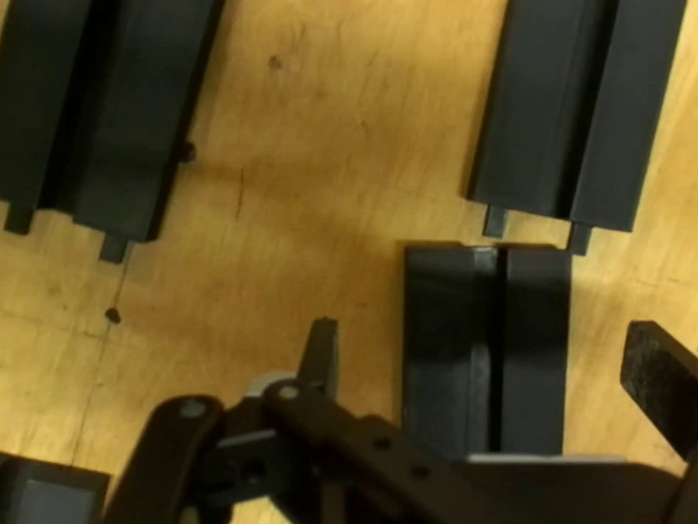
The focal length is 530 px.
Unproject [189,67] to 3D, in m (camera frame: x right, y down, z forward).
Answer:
(-0.056, -0.069, 0.193)

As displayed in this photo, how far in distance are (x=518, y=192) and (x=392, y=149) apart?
0.169ft

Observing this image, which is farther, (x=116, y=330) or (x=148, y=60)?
(x=116, y=330)

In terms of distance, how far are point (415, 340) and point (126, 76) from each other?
5.58 inches

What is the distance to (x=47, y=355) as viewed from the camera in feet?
0.712

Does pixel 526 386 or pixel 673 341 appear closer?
pixel 673 341

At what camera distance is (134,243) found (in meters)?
0.213

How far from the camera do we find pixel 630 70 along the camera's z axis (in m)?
0.197

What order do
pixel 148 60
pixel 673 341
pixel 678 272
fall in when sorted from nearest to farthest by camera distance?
pixel 673 341 → pixel 148 60 → pixel 678 272

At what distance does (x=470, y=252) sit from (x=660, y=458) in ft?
0.414

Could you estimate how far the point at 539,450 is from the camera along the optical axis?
211 millimetres

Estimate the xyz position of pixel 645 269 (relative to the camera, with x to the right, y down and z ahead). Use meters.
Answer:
(0.123, 0.003, 0.215)

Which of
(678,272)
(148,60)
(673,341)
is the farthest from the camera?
(678,272)

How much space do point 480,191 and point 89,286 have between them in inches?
6.15

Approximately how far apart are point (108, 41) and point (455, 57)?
0.423ft

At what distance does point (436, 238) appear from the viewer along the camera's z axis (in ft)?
0.699

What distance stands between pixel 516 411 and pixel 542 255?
0.063 m

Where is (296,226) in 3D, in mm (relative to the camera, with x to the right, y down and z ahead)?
(-21, -14, 213)

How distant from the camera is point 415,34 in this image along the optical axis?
8.09 inches

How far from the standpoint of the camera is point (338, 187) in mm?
211

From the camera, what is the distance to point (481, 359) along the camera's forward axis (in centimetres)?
21.1

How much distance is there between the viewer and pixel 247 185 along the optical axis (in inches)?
8.31
